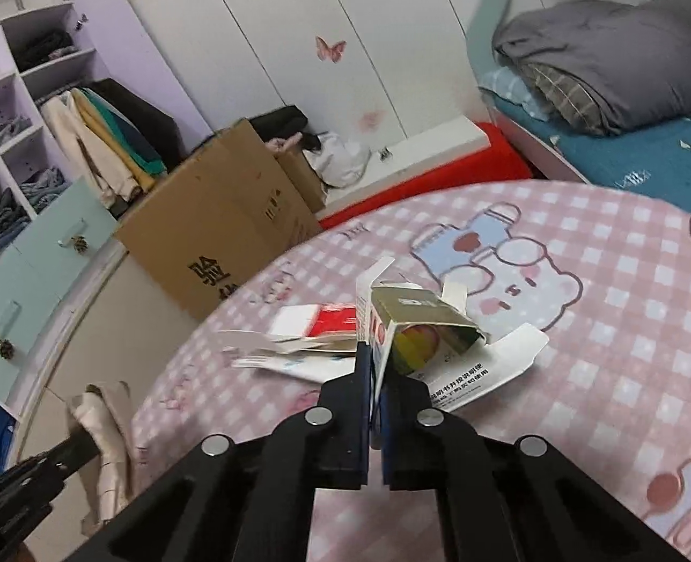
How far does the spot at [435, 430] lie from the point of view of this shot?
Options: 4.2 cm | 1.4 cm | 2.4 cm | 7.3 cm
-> 7.3 cm
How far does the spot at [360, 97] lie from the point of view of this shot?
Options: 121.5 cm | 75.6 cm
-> 121.5 cm
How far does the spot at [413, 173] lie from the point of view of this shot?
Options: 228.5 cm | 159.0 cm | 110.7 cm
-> 110.7 cm
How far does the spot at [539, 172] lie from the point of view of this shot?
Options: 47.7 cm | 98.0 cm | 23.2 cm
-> 98.0 cm
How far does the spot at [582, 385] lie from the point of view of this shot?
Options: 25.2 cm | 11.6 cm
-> 11.6 cm
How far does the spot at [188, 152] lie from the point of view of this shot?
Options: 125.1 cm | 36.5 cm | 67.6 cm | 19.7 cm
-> 125.1 cm
